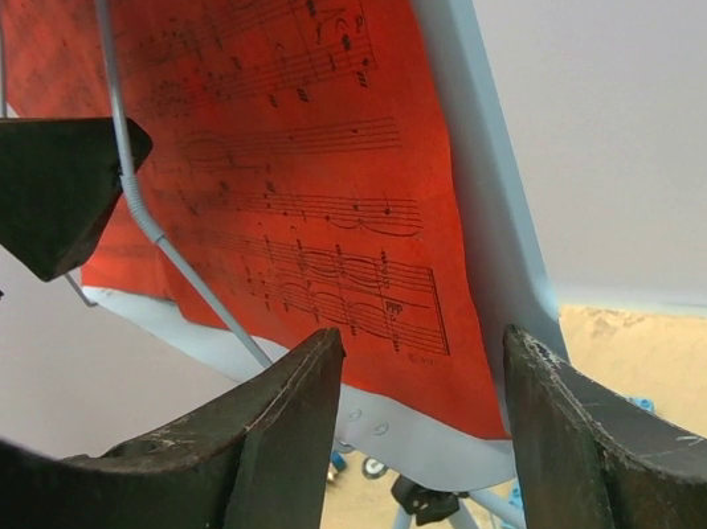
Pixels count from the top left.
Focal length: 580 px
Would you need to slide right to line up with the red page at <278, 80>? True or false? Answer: False
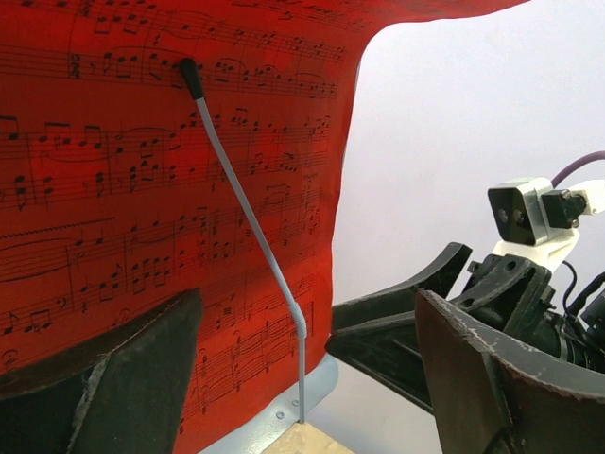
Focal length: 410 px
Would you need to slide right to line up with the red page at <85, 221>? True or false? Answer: False
